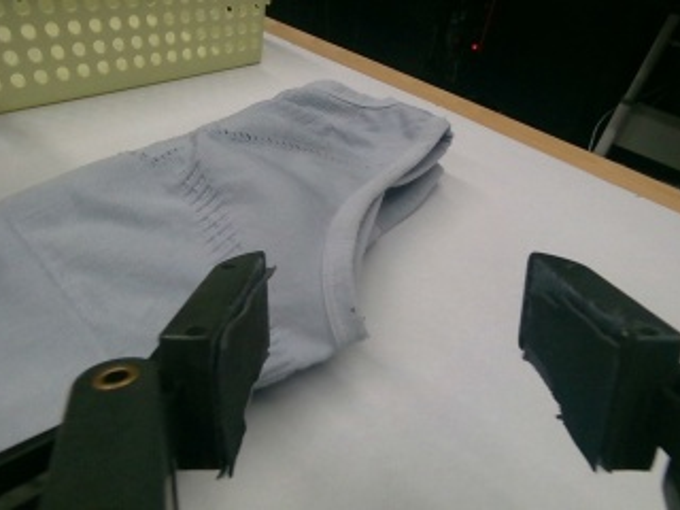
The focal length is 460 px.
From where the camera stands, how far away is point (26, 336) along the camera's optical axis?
0.174 m

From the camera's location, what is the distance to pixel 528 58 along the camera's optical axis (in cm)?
172.8

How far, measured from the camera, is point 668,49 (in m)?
1.357

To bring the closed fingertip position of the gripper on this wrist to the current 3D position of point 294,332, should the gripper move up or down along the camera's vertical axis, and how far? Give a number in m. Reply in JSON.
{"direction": "down", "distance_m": 0.025}

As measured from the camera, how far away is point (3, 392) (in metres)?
0.161

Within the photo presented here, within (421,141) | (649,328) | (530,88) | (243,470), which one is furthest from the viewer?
(530,88)

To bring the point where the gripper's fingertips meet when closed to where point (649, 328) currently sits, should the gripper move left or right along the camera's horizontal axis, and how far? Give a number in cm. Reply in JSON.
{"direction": "right", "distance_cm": 3.4}

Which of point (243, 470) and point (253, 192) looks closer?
point (243, 470)

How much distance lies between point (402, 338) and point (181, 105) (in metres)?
0.280

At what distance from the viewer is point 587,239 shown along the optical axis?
0.314 m

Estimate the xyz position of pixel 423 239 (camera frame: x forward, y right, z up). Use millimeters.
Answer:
(289, 53, 10)

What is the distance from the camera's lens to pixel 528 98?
1.782 metres

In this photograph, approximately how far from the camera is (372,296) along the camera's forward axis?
9.67 inches

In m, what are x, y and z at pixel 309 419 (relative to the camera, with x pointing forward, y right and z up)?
(0.187, -0.012, -0.067)

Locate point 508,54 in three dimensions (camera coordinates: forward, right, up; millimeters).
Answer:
(1784, 665, 790)

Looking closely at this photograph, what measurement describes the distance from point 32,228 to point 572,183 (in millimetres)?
368

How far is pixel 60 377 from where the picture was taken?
164mm

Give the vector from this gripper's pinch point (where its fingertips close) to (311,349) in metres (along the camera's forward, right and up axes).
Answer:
(0.075, -0.024, -0.032)

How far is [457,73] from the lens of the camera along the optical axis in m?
1.896

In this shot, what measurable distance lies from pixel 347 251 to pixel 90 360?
0.352 feet

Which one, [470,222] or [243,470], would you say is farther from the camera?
[470,222]

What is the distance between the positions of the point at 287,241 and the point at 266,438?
3.19 inches

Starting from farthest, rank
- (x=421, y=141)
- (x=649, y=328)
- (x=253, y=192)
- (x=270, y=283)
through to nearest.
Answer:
1. (x=421, y=141)
2. (x=253, y=192)
3. (x=270, y=283)
4. (x=649, y=328)

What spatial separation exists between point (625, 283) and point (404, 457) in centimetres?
19.4

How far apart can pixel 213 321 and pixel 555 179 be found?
0.368 meters

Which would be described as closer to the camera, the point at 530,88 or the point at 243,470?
the point at 243,470

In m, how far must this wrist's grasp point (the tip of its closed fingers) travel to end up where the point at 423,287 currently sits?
0.148
